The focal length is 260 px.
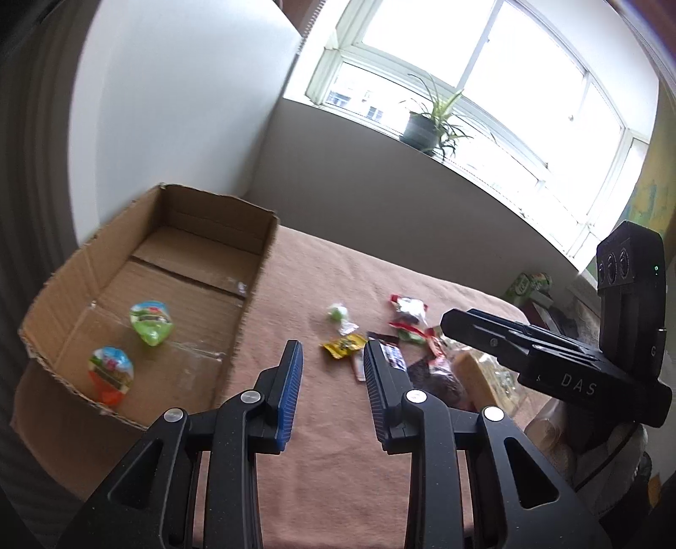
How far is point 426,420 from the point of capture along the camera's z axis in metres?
0.065

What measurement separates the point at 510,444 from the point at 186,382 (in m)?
0.213

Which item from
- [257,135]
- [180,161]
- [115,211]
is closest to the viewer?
[115,211]

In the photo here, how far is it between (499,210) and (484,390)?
774 mm

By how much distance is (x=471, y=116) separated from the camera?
1.164 metres

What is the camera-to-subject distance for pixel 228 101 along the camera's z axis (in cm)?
35.8

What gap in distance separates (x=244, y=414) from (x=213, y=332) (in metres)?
0.173

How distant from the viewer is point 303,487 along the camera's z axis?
150mm

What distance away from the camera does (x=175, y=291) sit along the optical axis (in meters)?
0.233

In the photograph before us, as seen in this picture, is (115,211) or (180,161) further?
(180,161)

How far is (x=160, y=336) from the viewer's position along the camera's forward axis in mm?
178

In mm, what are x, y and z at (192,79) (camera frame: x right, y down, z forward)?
(-181, -260, 223)

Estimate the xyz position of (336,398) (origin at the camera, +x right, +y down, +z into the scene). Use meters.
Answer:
(0.004, 0.109, 0.225)

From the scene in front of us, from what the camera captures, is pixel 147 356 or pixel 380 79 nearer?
pixel 147 356

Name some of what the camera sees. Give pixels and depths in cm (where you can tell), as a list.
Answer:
- green jelly cup (151,322): 17.6 cm
- open cardboard box (253,270)
- pink-brown cloth (320,464): 17.0 cm
- yellow packet (343,346): 26.0 cm
- potted plant (427,126): 69.2 cm
- orange jelly cup (110,373)

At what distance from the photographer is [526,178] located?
4.500ft

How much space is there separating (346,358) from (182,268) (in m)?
0.207

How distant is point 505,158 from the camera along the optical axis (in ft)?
4.332
